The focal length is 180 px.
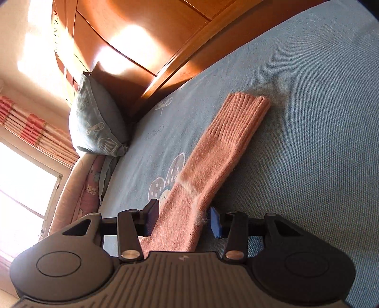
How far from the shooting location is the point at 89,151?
776mm

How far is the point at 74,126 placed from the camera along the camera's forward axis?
0.727 meters

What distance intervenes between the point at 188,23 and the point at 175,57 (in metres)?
0.099

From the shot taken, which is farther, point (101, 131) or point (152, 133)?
point (101, 131)

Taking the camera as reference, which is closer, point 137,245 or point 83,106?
point 137,245

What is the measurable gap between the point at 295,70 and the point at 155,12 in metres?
0.309

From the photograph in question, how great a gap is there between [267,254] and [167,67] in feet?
1.428

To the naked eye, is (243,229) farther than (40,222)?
No

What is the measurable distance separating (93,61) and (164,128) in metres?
0.435

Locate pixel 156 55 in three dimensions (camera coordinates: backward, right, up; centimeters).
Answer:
(-37.9, -6.8, 26.7)

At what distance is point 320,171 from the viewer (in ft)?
0.264

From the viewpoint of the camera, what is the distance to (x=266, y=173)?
0.381ft

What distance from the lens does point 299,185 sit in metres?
0.091

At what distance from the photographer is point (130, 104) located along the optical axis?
65.5 cm

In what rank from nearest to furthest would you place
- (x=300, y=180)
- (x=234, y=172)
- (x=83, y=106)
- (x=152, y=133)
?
(x=300, y=180) → (x=234, y=172) → (x=152, y=133) → (x=83, y=106)

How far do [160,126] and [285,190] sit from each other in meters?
0.319

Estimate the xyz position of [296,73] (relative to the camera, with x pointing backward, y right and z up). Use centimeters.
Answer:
(-11.6, 9.8, 7.7)

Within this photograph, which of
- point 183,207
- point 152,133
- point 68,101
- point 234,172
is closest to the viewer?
point 234,172

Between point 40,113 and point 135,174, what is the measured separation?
2.397 m

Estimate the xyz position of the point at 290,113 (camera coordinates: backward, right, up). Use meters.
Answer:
(-0.114, 0.082, 0.037)

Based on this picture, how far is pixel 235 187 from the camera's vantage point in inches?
5.14

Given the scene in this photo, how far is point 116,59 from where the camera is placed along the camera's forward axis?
0.443 metres

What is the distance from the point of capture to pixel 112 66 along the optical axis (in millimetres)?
478
